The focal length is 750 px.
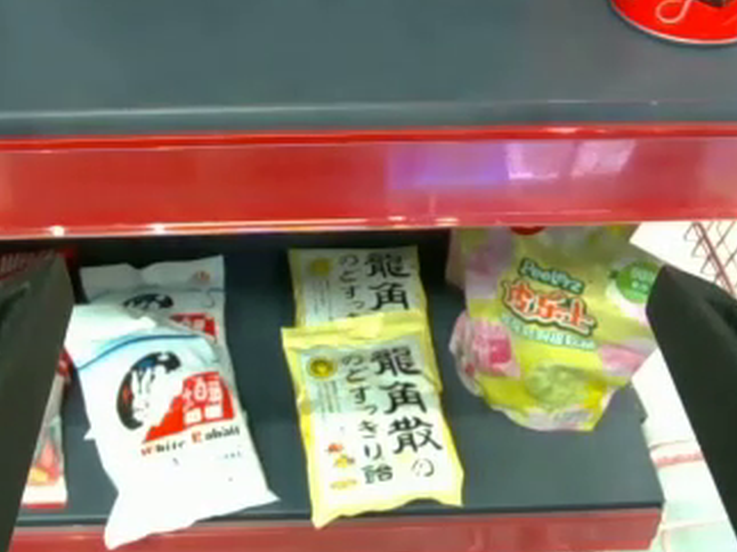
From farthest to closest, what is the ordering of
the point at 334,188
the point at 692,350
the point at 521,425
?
1. the point at 521,425
2. the point at 334,188
3. the point at 692,350

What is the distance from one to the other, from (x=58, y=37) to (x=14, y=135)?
6.0 cm

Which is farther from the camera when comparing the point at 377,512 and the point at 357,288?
the point at 357,288

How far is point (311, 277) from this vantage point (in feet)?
2.32

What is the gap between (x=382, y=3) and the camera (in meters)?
0.33

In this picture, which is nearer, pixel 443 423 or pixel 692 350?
pixel 692 350

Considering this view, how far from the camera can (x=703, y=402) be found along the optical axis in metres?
0.12

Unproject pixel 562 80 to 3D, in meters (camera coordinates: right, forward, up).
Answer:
(0.071, 0.293, 0.072)

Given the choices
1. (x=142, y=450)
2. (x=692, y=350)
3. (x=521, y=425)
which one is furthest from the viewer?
(x=521, y=425)

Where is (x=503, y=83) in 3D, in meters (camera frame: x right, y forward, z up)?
(0.049, 0.290, 0.071)

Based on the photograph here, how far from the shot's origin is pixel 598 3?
1.094ft

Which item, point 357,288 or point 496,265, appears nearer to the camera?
point 496,265

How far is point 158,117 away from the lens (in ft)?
0.89

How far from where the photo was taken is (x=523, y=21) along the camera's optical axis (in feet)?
1.05

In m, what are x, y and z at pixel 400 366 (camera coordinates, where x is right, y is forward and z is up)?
(0.025, 0.643, -0.077)

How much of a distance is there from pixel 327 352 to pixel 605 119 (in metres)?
0.40

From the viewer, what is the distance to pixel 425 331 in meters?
0.67

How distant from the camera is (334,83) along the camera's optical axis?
0.939 feet

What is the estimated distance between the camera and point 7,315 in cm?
10.7

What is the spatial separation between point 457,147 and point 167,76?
0.11 meters

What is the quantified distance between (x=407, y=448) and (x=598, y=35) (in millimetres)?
368

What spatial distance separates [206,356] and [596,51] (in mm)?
391

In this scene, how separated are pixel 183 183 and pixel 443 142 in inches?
3.77
